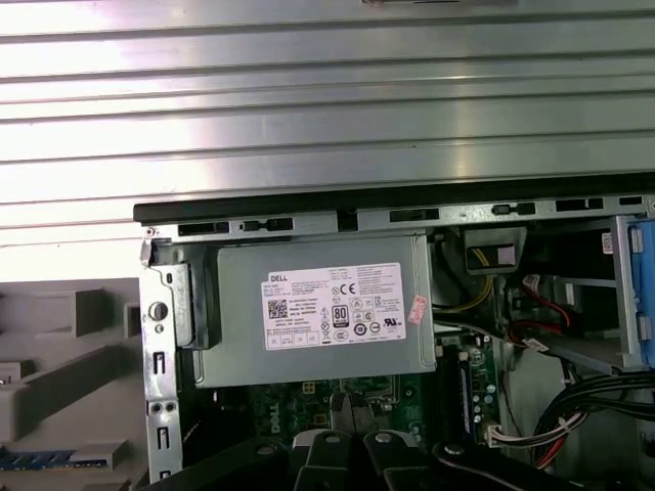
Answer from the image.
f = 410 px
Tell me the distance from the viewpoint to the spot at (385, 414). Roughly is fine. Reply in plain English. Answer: 36 centimeters.
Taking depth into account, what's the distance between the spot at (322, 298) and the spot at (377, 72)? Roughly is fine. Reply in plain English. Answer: Close to 27 centimeters.
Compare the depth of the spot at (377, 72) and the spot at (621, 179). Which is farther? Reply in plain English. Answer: The spot at (377, 72) is further.
